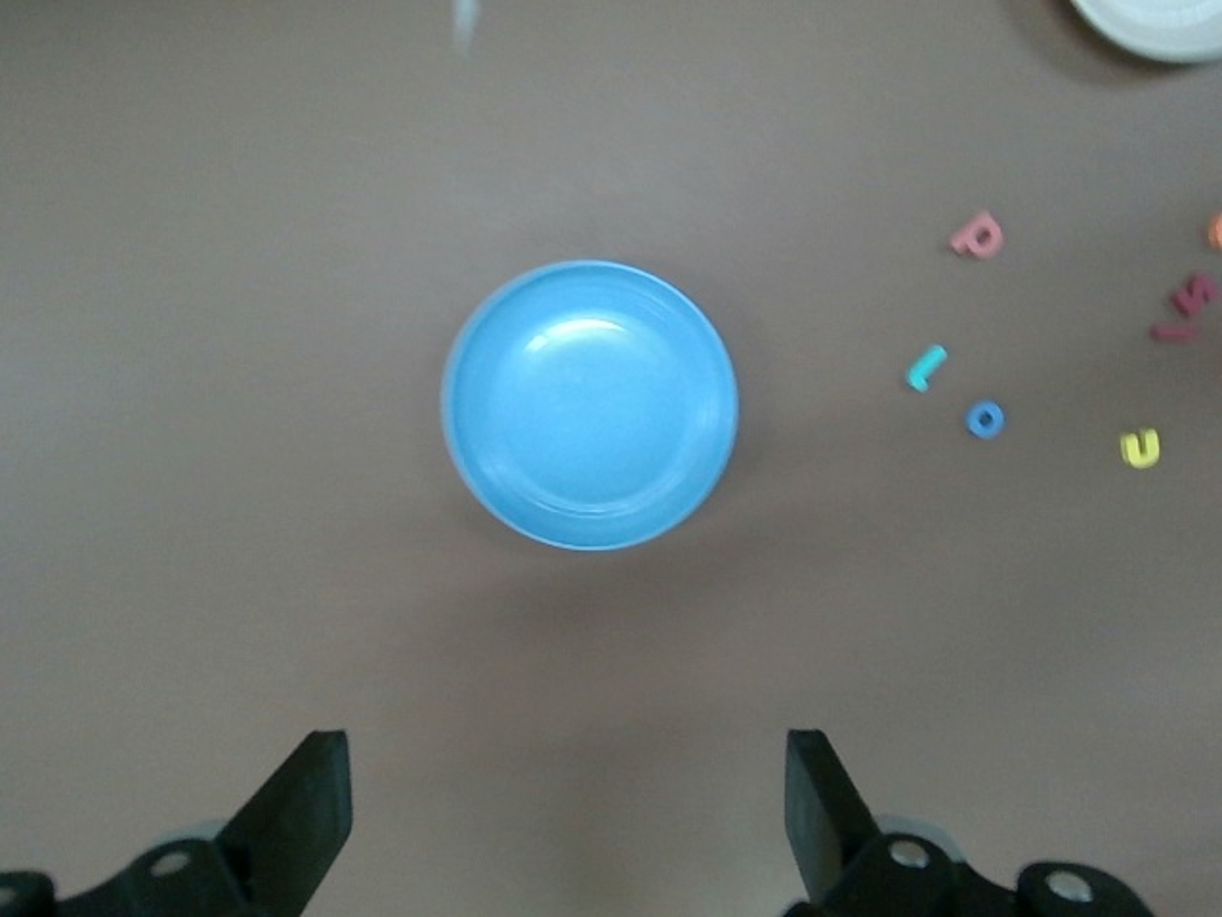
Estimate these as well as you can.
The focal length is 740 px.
I'm curious how wide the round medium-blue plate located at (590, 407) is.
Looks like 0.199 metres.
How far does the camera sit from the round medium-blue plate located at (590, 407)?
Looks like 0.520 metres.
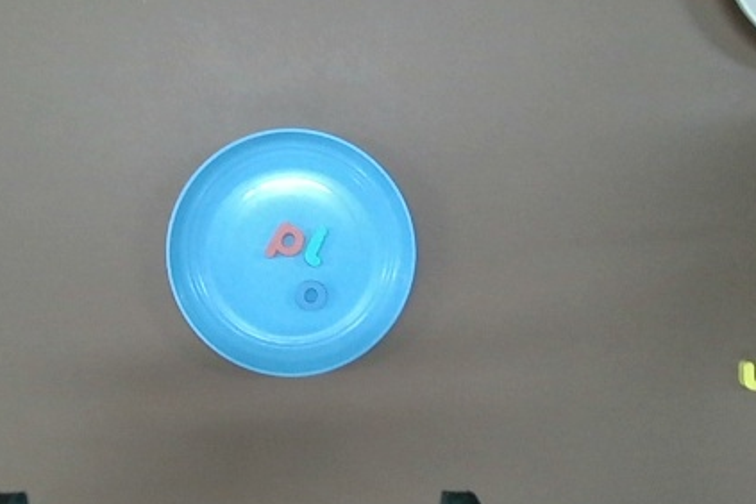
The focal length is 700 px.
I'm curious how wide the blue plate located at (231, 301) is.
Looks like 0.197 metres.
How far does the camera sit from the blue plate located at (231, 301)?
Looks like 0.568 metres.
